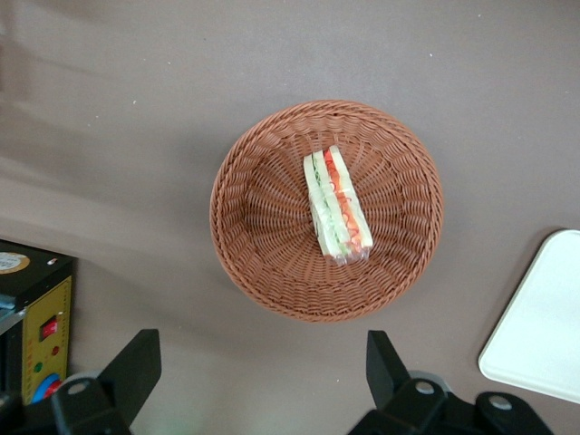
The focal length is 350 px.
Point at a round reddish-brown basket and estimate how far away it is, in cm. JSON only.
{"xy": [263, 228], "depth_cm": 49.4}
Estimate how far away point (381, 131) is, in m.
0.418
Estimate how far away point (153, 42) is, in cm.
43.8
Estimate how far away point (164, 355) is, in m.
0.587
